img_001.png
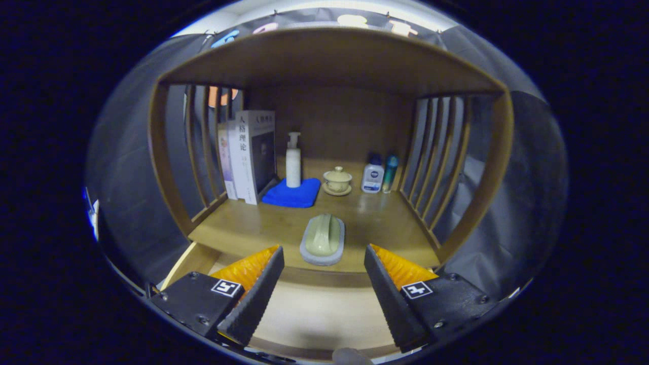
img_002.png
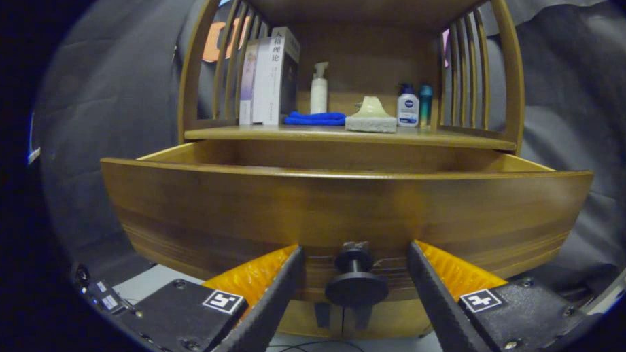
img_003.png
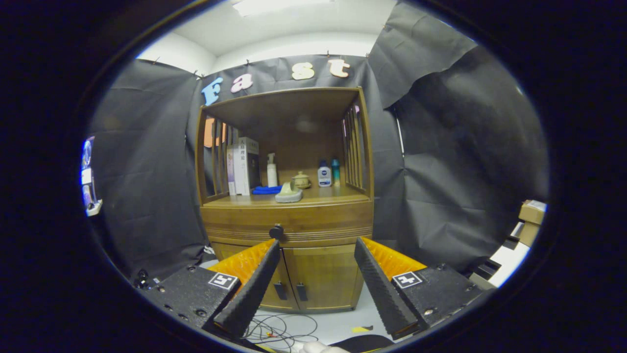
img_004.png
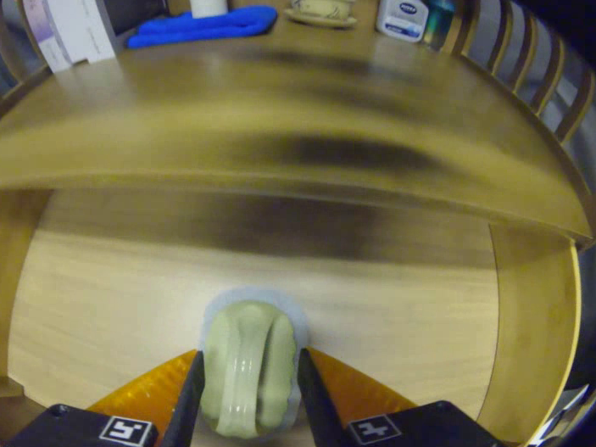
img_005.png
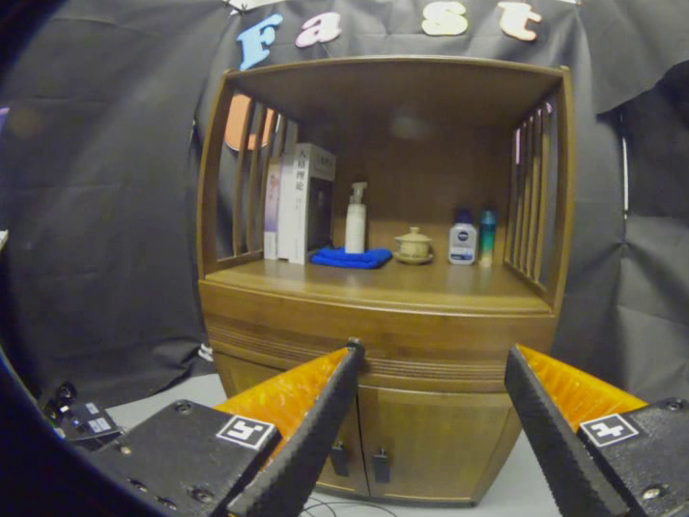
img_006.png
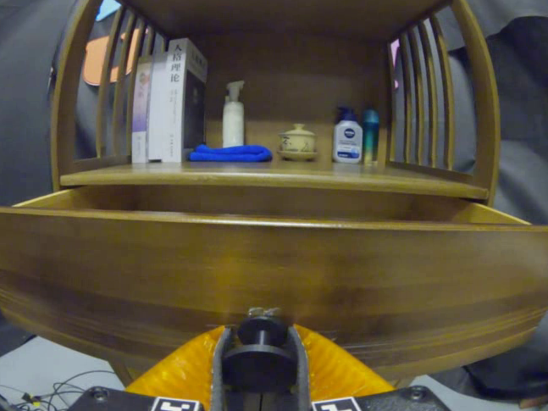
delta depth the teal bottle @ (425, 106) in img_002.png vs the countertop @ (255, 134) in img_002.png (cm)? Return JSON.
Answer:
{"estimate_cm": 25.3}
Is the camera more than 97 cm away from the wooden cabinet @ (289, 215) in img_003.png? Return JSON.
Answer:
{"estimate": false}
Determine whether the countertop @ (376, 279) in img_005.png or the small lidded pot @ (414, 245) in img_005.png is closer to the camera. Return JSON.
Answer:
{"estimate": "countertop"}
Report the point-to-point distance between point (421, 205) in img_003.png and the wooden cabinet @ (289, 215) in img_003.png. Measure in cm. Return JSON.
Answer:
{"estimate_cm": 82.2}
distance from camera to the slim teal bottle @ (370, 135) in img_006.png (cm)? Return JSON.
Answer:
{"estimate_cm": 60.1}
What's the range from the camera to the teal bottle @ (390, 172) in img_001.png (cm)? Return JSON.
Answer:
{"estimate_cm": 51.1}
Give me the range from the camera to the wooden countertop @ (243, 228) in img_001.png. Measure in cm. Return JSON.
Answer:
{"estimate_cm": 33.0}
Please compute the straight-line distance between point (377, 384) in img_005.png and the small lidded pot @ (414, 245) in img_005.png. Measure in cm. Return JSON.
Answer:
{"estimate_cm": 36.4}
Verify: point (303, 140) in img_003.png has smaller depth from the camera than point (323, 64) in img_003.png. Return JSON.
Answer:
{"estimate": true}
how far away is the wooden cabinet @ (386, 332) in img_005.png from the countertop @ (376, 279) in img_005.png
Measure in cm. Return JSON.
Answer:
{"estimate_cm": 15.1}
